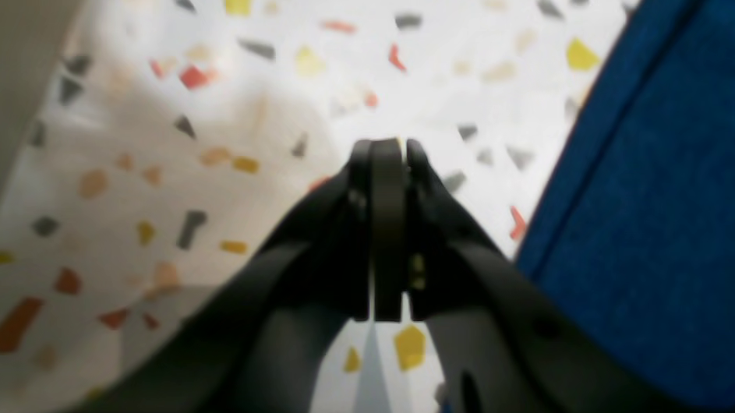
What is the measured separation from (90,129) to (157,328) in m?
0.075

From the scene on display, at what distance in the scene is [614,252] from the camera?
0.464 ft

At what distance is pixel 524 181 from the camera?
0.148 m

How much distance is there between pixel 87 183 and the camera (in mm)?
153

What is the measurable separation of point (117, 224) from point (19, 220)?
3.1cm

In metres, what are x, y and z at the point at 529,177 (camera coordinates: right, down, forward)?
(0.058, -0.010, 0.148)

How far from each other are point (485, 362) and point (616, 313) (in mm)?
95

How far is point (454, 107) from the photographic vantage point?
0.501 feet

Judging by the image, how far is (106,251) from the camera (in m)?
0.154

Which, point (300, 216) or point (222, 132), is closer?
point (300, 216)

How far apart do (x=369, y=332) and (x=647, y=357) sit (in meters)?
0.093

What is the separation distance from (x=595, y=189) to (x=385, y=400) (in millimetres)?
102

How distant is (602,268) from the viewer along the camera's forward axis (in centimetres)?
14.2

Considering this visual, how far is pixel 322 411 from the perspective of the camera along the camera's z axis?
148 mm

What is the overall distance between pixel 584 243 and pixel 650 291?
1.05 inches

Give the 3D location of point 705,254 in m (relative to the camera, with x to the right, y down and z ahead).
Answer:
(0.114, 0.016, 0.139)

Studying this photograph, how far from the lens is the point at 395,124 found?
15.4 cm

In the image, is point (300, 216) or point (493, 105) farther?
point (493, 105)

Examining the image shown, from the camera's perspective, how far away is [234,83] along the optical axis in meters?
0.159

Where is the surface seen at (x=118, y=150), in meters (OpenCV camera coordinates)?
(-0.090, -0.020, 0.155)

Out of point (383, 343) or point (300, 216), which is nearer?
point (300, 216)
